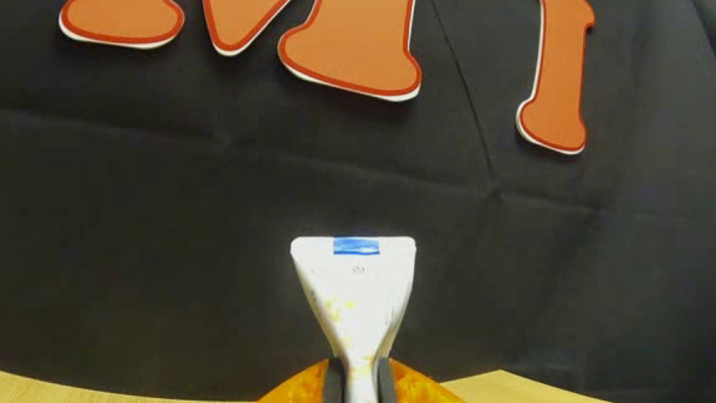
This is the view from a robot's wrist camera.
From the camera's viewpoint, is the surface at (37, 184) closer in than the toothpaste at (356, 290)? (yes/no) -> no
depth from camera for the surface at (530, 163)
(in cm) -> 50.1 centimetres
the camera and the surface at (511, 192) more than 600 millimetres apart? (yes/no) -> no
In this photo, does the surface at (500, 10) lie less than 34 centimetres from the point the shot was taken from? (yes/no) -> no
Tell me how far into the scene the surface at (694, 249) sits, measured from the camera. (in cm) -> 44.2 centimetres
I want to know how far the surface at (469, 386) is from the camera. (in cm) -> 49.5 centimetres
